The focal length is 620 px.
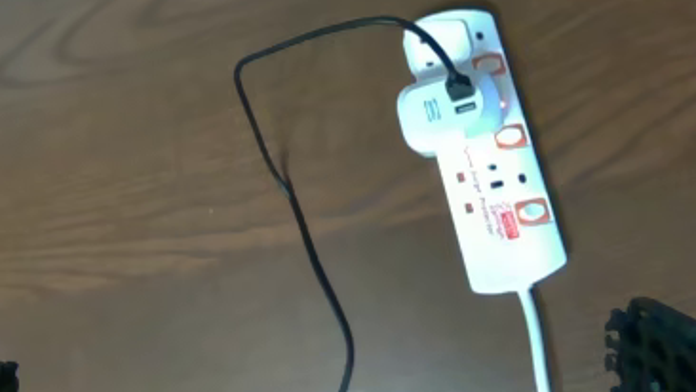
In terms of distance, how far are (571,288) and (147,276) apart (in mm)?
346

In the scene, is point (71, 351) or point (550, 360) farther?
point (71, 351)

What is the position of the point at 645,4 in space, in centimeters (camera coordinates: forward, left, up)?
(45.0, -21.0, 13.7)

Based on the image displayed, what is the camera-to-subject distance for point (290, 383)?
1.629ft

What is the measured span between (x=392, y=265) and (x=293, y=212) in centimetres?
9.2

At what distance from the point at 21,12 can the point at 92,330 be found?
1.166 feet

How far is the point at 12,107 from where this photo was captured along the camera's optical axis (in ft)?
2.034

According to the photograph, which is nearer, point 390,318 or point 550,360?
point 550,360

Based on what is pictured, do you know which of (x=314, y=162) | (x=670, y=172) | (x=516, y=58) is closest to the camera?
(x=670, y=172)

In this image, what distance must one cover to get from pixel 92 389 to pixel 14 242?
0.171m

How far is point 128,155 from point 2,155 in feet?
0.535

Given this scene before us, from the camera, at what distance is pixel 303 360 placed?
1.625 ft

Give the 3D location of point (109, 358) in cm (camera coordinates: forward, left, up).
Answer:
(54.8, 21.5, -14.6)

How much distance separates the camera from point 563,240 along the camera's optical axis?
451 mm

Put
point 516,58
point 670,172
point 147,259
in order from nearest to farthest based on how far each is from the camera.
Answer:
point 670,172 < point 516,58 < point 147,259

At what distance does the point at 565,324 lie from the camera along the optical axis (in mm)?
445

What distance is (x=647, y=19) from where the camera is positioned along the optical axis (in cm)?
44.9

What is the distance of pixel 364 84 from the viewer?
19.89 inches

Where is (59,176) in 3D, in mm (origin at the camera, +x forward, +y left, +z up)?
(589, 287, 20)

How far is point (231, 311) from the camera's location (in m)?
0.518

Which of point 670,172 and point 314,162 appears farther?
point 314,162

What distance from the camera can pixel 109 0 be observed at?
0.595 metres

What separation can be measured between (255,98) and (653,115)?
1.001 feet
